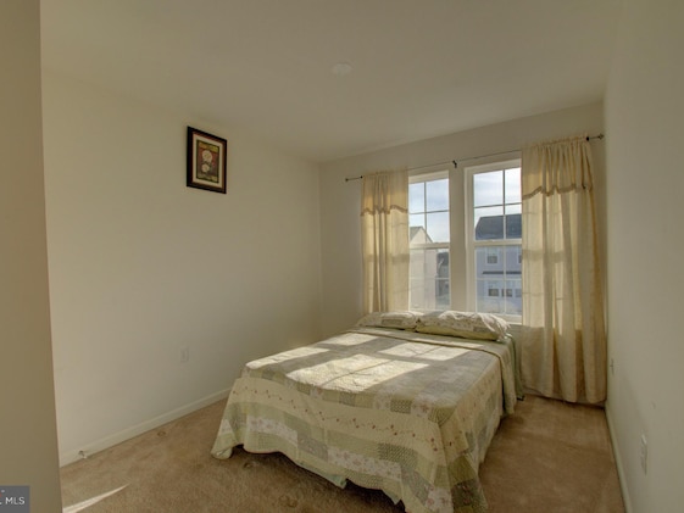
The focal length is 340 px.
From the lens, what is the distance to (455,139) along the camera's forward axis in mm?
3370

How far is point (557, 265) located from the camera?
2.84 meters

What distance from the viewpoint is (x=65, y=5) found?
1.60 m

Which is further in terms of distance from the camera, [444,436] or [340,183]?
[340,183]

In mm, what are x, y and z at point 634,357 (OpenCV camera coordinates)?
(1264, 437, 1500)

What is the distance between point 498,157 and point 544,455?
2.37 m

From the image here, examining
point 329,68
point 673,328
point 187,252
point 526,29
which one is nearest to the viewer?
point 673,328

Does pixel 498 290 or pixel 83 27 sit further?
pixel 498 290

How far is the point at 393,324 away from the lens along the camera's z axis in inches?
126

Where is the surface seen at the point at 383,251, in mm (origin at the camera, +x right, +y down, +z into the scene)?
(441, -54, 3674)

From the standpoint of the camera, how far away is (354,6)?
5.42 ft

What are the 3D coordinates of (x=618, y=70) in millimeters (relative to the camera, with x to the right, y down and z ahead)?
(1484, -1003, 1860)

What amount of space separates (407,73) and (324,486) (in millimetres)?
2535

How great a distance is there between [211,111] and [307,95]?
32.8 inches

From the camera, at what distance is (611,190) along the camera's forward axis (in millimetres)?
2354

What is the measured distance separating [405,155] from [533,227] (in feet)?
4.76

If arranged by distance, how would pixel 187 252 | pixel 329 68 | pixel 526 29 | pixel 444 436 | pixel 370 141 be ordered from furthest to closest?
1. pixel 370 141
2. pixel 187 252
3. pixel 329 68
4. pixel 526 29
5. pixel 444 436

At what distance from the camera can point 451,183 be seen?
3392 mm

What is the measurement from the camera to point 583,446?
2189 millimetres

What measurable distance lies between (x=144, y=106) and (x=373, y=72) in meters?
1.73

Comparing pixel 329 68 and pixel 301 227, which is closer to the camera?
pixel 329 68

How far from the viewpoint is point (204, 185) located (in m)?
2.93

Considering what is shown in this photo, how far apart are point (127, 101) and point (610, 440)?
4.03 meters
